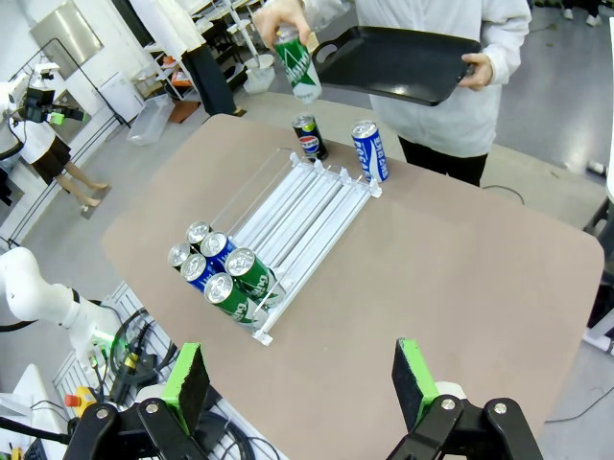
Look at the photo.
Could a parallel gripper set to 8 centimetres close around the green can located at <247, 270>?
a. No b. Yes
b
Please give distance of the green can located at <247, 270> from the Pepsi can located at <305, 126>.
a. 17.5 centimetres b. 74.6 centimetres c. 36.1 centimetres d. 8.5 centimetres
c
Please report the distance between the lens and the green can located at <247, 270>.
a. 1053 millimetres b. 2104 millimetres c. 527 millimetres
c
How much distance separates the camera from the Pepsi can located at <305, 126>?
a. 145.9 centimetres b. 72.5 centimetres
b
